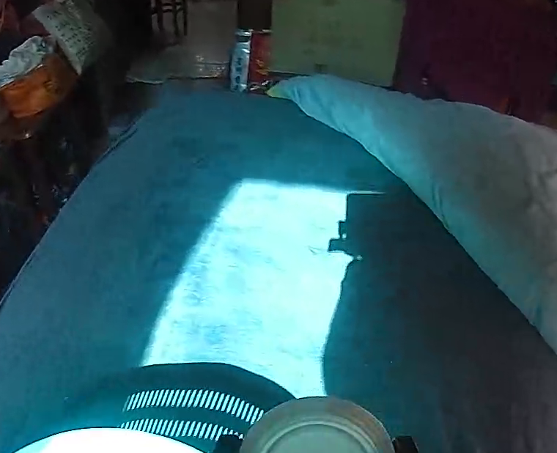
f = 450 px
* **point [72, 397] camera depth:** 51 centimeters
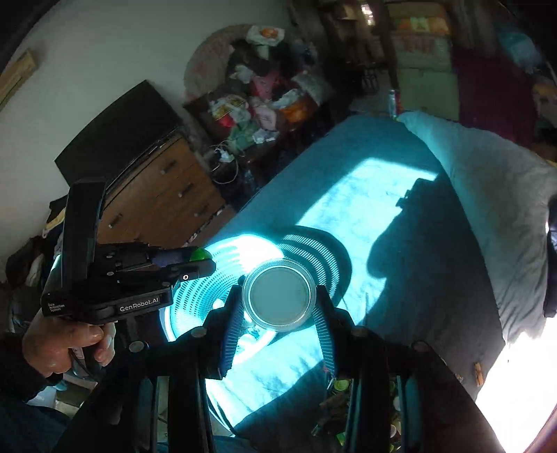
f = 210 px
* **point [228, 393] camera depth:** 43 centimeters
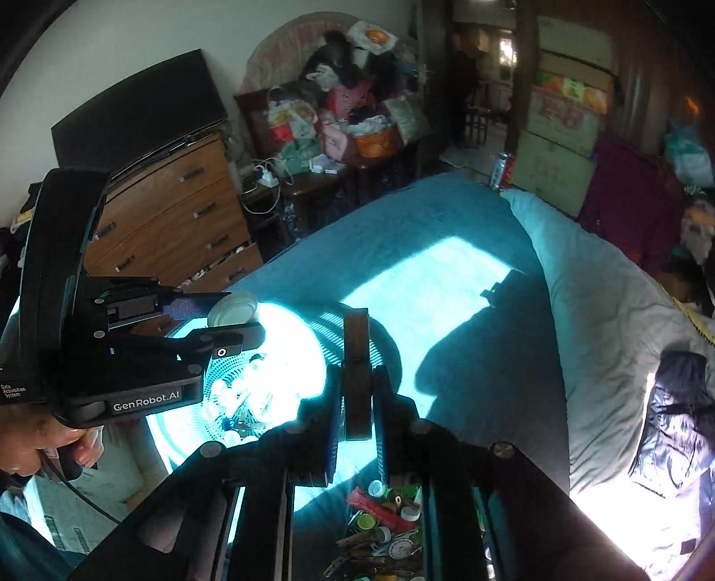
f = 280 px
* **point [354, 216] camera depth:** 92 centimeters
